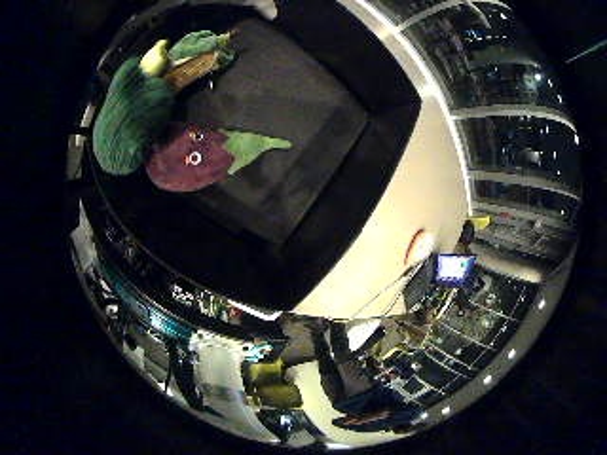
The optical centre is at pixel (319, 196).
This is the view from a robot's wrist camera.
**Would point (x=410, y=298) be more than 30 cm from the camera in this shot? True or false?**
True.

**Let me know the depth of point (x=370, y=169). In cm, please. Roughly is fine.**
20 cm.

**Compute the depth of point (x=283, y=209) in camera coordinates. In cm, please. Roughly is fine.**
25 cm.

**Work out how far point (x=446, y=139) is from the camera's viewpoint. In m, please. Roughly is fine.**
0.51 m.

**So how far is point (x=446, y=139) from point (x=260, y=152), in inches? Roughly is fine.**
30 in.

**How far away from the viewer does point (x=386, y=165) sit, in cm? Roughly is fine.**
18 cm.

